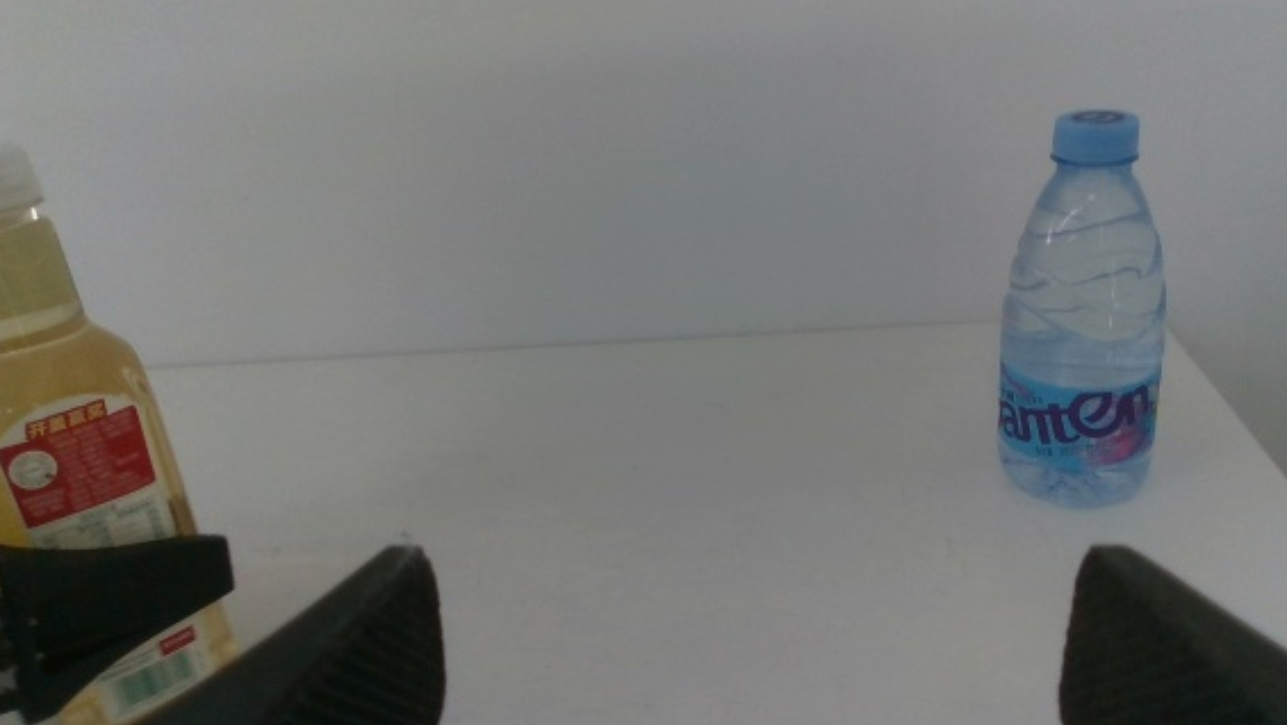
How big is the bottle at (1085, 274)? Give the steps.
Real size ≈ 16.6 cm
Opposite edges: (1073, 505), (1095, 109)
Apparent size = √((1095 − 1073)² + (505 − 109)²) = 397 px
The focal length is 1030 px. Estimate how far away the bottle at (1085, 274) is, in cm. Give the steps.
Depth = focal length × real size / apparent size = 1030 × 16.6 / 397 = 43.1 cm
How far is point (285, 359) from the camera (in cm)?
66.7
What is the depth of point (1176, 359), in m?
0.570
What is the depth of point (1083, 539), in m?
0.428
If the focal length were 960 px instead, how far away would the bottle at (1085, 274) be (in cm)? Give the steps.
Depth = focal length × real size / apparent size = 960 × 16.6 / 397 = 40.1 cm
